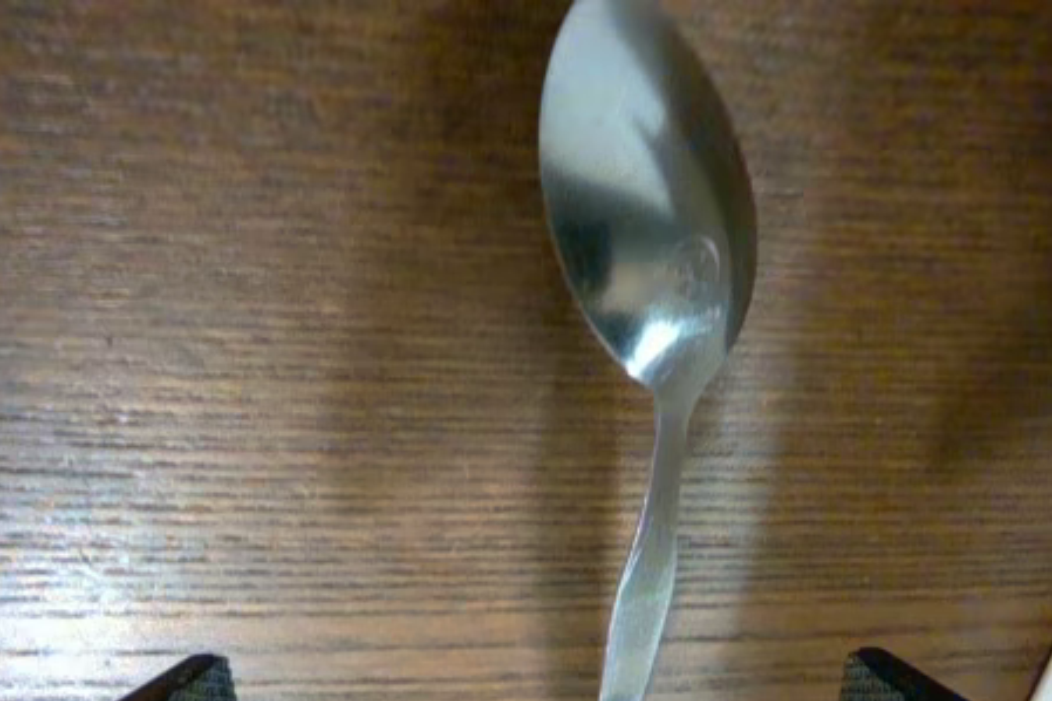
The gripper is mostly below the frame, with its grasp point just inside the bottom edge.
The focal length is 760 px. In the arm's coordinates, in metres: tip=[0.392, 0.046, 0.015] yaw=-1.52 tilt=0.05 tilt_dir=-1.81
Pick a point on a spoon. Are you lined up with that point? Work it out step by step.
Spoon: pixel (643, 165)
Spot straight below the gripper: (530, 565)
Gap right in the picture ≈ 0.013 m
Gap up in the picture ≈ 0.059 m
Picture right, in the arm's axes = (cos(yaw), sin(yaw)) = (cos(-1.52), sin(-1.52)) = (0.051, -0.999)
Picture up, in the arm's axes = (-sin(yaw), cos(yaw)) = (0.999, 0.051)
Move = gap right * picture right + gap up * picture up = 0.013 * (0.051, -0.999) + 0.059 * (0.999, 0.051) = (0.060, -0.010) m
Goal = tip + move = (0.392, 0.046) + (0.060, -0.010) = (0.452, 0.036) m
Length of the move = sqrt(0.060^2 + (-0.010)^2) = 0.061 m
Lined up (within 0.02 m)? 0.061 >= 0.02, so no
